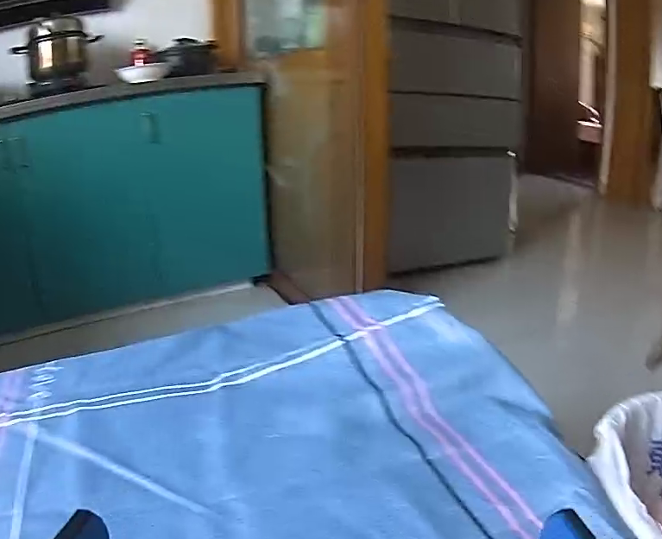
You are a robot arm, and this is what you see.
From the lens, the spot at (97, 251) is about 1667 mm away.
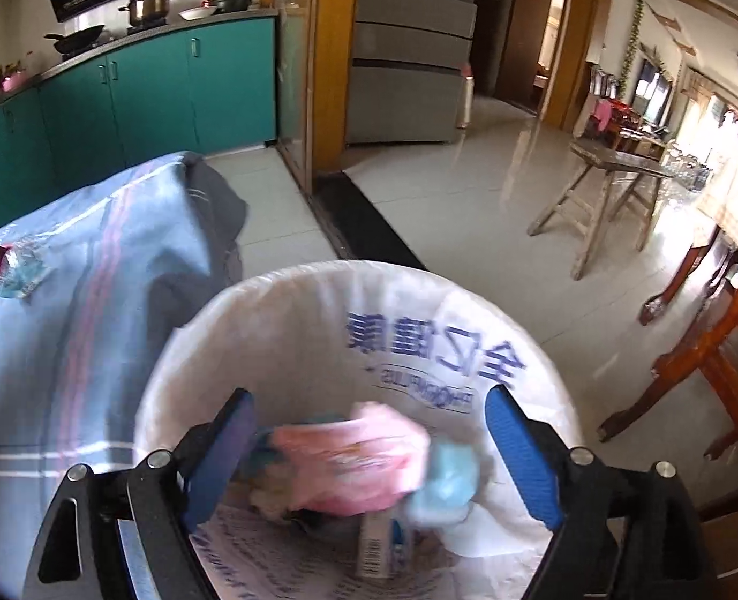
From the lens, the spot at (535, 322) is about 904 mm away.
